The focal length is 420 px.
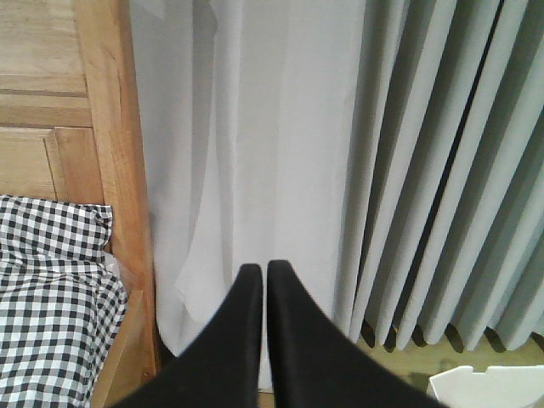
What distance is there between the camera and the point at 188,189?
0.875 m

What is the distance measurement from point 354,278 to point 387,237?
0.449 feet

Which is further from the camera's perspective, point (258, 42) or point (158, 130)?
point (158, 130)

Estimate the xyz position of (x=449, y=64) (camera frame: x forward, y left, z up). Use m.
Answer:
(0.881, -0.385, 0.254)

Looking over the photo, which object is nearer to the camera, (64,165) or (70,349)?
(70,349)

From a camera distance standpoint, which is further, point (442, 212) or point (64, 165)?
point (442, 212)

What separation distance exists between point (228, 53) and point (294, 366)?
69.2 cm

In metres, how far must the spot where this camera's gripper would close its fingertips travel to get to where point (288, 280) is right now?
0.017

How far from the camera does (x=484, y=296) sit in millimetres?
1166

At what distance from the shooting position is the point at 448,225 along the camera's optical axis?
102.7 centimetres

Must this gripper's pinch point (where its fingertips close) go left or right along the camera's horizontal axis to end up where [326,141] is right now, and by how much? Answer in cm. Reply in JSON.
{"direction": "right", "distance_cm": 12.2}

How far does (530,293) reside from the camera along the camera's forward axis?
116.0 centimetres

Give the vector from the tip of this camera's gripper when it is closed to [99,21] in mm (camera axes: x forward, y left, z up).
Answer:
(498, 240, 271)

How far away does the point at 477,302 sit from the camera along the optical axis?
1.189 metres

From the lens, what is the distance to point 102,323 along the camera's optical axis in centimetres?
67.7

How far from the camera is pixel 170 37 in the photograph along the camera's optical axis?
2.517 feet

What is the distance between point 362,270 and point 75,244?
69.7cm

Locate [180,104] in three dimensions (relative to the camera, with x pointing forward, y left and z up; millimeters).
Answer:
(819, 162, 158)

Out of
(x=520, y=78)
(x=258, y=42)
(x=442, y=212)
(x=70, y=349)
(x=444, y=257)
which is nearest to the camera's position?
(x=70, y=349)

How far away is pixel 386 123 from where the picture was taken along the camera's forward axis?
93.0 centimetres

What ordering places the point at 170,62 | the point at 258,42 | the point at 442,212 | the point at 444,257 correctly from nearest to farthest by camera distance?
the point at 258,42 < the point at 170,62 < the point at 442,212 < the point at 444,257

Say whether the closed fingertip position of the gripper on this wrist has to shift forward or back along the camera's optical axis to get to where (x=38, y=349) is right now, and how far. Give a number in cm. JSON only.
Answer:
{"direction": "forward", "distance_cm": 44.6}

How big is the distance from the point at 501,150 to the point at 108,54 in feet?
2.729

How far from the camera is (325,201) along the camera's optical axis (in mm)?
868

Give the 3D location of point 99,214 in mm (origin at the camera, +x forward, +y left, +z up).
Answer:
(758, 296, -51)

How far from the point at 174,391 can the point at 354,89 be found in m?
0.768

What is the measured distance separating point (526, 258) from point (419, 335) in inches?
15.14
